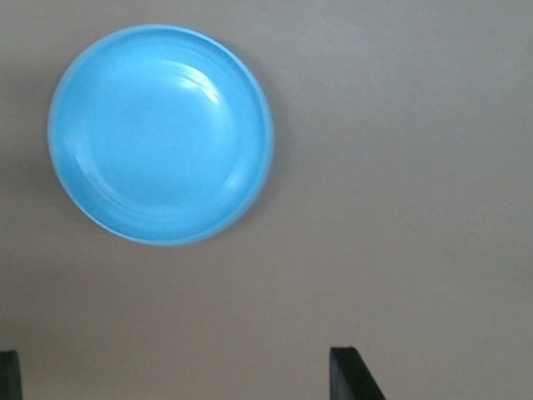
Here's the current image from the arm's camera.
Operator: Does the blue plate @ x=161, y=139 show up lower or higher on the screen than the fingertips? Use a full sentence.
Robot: The blue plate @ x=161, y=139 is higher in the photo.
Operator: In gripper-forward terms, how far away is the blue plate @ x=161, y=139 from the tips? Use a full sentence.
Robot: Along the tool axis, the blue plate @ x=161, y=139 sits beyond the tool tip by 331 millimeters.
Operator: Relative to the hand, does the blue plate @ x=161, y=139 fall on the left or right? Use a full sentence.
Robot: Compared with the jaws, the blue plate @ x=161, y=139 is off to the left.
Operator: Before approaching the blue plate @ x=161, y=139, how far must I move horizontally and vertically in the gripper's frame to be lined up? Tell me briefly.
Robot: Move the gripper 32 millimeters left and 46 millimeters up.
